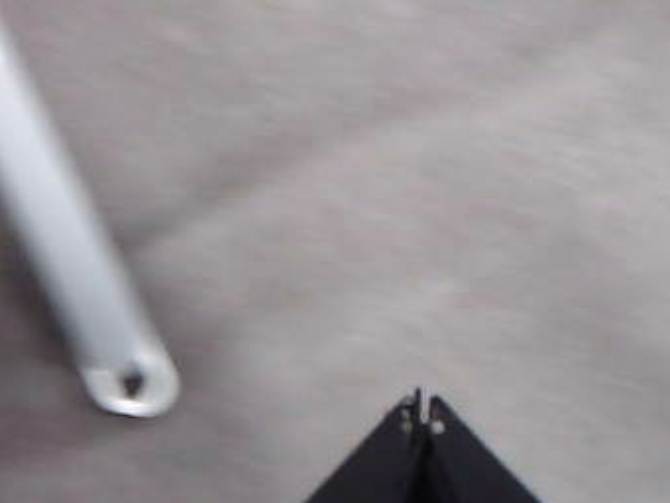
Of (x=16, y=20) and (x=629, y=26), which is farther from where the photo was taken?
(x=629, y=26)

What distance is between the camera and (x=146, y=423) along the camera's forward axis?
0.885 feet

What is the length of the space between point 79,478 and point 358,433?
0.270 feet

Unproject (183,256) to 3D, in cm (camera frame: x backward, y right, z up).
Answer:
(-29.3, -4.8, -0.2)

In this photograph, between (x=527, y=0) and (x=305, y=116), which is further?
(x=527, y=0)

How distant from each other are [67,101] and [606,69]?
21.6cm

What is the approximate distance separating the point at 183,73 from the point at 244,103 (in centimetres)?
2.3

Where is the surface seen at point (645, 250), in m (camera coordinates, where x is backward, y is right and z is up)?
(-0.340, 0.121, 0.000)

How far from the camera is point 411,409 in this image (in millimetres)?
125

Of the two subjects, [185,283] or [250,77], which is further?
[250,77]

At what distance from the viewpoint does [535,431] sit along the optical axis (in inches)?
11.72

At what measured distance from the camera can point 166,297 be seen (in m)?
0.287

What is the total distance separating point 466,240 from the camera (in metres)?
0.322

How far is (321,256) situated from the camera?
305 millimetres

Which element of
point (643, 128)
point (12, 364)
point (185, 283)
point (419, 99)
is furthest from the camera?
point (643, 128)

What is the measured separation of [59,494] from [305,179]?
0.128 meters

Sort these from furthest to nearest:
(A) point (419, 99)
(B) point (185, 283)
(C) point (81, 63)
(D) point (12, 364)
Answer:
(A) point (419, 99), (C) point (81, 63), (B) point (185, 283), (D) point (12, 364)

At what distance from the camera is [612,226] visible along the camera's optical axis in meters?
0.340

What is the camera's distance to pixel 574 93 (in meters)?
0.364

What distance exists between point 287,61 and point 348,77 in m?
0.023

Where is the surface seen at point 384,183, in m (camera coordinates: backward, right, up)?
(-0.323, 0.018, 0.025)

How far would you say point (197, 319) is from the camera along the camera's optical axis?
286 mm

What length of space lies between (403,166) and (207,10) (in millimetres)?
92
